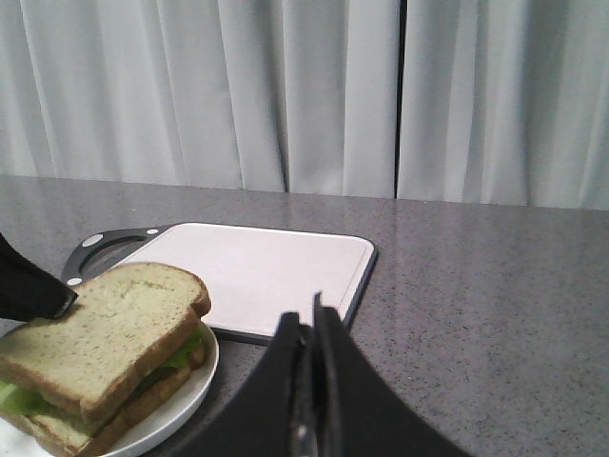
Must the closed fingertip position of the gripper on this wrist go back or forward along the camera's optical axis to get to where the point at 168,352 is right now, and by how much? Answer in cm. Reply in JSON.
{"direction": "forward", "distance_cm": 22.7}

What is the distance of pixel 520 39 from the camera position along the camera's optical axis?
633 mm

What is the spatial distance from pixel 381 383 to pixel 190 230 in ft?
2.023

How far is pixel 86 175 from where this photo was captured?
0.975 meters

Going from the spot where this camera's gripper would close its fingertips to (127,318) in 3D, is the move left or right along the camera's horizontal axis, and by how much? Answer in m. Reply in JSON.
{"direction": "left", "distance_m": 0.136}

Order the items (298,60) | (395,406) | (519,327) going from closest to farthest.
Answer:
(395,406)
(519,327)
(298,60)

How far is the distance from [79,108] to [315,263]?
0.632 meters

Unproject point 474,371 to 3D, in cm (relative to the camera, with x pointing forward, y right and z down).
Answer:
(38.2, 14.0, 12.5)

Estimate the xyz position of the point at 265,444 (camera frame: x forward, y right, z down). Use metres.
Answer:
(0.064, -0.005, 0.031)

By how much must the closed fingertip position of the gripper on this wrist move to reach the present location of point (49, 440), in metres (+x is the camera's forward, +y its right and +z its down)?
(0.196, -0.170, 0.116)

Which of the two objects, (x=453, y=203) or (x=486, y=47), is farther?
(x=453, y=203)

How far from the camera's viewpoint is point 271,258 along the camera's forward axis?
57.8 cm

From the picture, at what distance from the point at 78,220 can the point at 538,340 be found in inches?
26.19

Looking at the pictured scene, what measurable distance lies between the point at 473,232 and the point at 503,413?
334mm

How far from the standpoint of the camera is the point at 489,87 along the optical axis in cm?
68.8

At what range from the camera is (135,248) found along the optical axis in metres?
0.636

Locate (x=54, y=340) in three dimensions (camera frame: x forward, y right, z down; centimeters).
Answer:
(34.0, -17.7, 8.8)

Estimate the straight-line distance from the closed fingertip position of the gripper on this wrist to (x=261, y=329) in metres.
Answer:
0.332

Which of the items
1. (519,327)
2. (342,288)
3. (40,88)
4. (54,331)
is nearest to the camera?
(54,331)

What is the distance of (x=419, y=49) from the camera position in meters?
0.676

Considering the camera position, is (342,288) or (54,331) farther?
(342,288)

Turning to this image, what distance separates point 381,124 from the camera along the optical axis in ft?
2.438

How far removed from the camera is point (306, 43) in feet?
2.406

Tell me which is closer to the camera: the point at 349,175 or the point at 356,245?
the point at 356,245

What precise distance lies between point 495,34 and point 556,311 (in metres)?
0.398

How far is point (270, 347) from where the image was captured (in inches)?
3.70

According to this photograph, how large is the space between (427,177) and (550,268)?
268 mm
